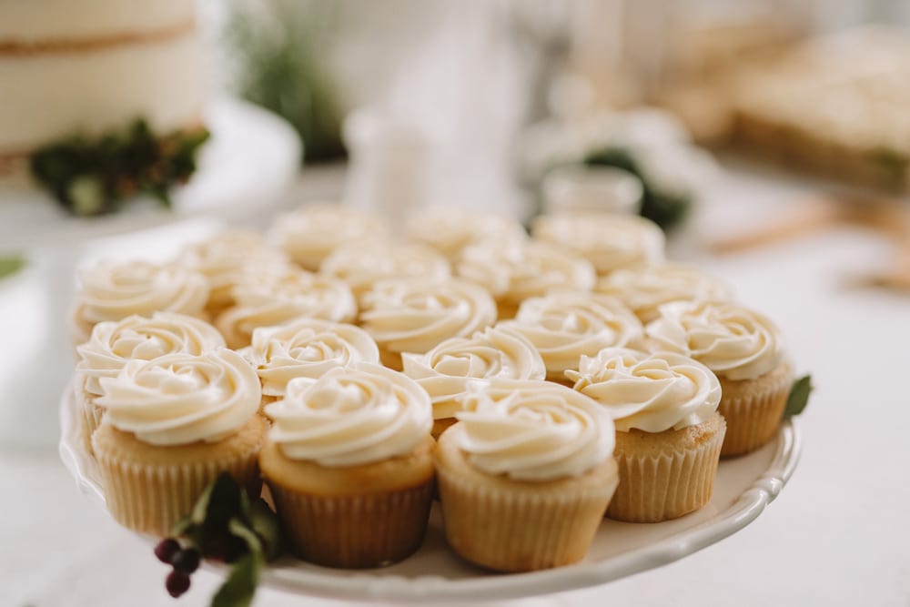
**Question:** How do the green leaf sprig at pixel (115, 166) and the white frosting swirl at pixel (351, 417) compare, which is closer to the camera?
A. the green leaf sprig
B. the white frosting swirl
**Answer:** B

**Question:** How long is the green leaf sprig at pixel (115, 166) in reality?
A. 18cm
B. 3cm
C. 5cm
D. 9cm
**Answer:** D

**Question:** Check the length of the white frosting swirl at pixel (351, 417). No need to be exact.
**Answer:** 6cm.

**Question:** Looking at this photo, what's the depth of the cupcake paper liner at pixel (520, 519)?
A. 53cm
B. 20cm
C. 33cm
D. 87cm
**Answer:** A

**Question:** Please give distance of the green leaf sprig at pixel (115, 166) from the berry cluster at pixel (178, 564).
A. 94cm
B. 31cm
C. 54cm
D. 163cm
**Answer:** B

